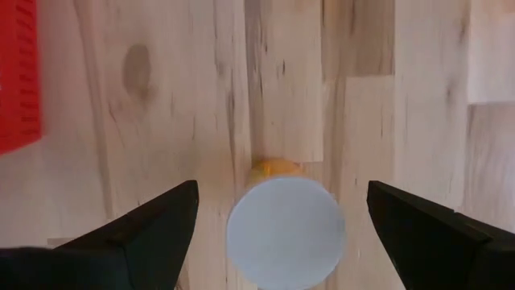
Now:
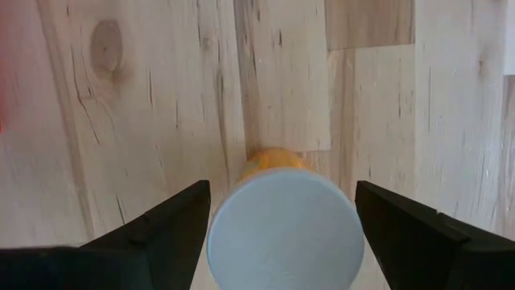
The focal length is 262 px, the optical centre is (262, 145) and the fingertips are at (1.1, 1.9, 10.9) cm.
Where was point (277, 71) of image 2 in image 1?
[280, 94]
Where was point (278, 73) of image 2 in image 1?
[280, 96]
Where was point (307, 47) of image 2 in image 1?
[306, 76]
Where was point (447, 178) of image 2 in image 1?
[421, 186]
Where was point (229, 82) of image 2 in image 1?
[239, 102]
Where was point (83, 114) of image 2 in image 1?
[112, 125]
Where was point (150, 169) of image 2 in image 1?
[168, 172]
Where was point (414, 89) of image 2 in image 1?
[394, 113]
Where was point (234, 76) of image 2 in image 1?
[244, 98]
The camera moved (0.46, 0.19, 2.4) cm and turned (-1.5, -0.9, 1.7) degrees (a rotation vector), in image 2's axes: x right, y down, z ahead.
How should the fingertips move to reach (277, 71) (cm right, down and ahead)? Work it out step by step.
In image 1: (280, 94)
Lens distortion: small
With the camera's turn undone = (280, 94) rotated by (1.5, 0.9, -1.7) degrees = (283, 86)
Parallax in y = 86 - 71 = 15 px
Pixels from centre = 86 - 145 = -59 px
Depth = (focal length * move down - pixels from centre * move ahead) / parallax = (262 * 0.19 - (-59) * 2.4) / 15 = (49.78 - (-141.6)) / 15 = 191.38 / 15 = 12.8 cm
Right of the camera = (x - centre x) * depth / focal length = (277 - 262) * 12.8 / 262 = 0.7 cm
Down from the camera = (y - centre y) * depth / focal length = (71 - 145) * 12.8 / 262 = -3.6 cm
Offset = (right, down, depth) - fingertips = (0.7, -3.6, 12.8) - (1.1, 1.9, 10.9) = (-0.4, -5.5, 1.9) cm
Would closing now pinch that exact spot? no
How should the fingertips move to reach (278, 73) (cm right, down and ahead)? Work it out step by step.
In image 1: (280, 96)
Lens distortion: small
With the camera's turn undone = (280, 96) rotated by (1.5, 0.9, -1.7) degrees = (283, 88)
Parallax in y = 88 - 73 = 15 px
Pixels from centre = 88 - 145 = -57 px
Depth = (focal length * move down - pixels from centre * move ahead) / parallax = (262 * 0.19 - (-57) * 2.4) / 15 = (49.78 - (-136.8)) / 15 = 186.58 / 15 = 12.4 cm
Right of the camera = (x - centre x) * depth / focal length = (278 - 262) * 12.4 / 262 = 0.8 cm
Down from the camera = (y - centre y) * depth / focal length = (73 - 145) * 12.4 / 262 = -3.4 cm
Offset = (right, down, depth) - fingertips = (0.8, -3.4, 12.4) - (1.1, 1.9, 10.9) = (-0.3, -5.3, 1.5) cm
Would closing now pinch that exact spot? no
